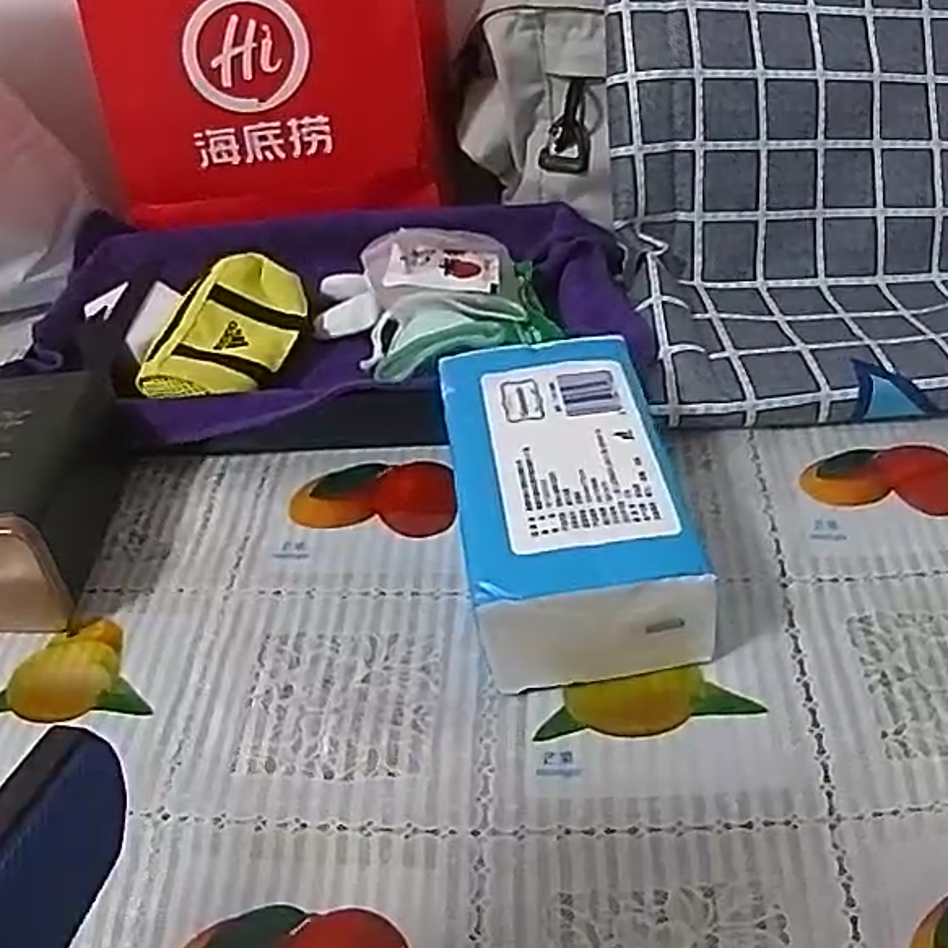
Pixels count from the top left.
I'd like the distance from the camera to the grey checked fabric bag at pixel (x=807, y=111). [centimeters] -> 56.7 cm
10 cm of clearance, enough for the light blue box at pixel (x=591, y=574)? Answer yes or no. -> yes
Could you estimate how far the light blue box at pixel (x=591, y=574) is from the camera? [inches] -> 14.0 in
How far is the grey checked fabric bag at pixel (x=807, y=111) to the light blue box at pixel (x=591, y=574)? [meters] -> 0.354 m
